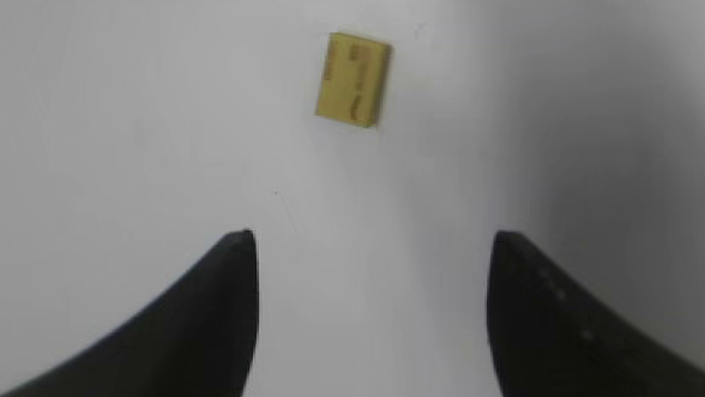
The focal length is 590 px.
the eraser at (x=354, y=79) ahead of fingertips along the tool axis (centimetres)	10.4
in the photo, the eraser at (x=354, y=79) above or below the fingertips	above
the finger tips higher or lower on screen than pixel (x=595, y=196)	lower
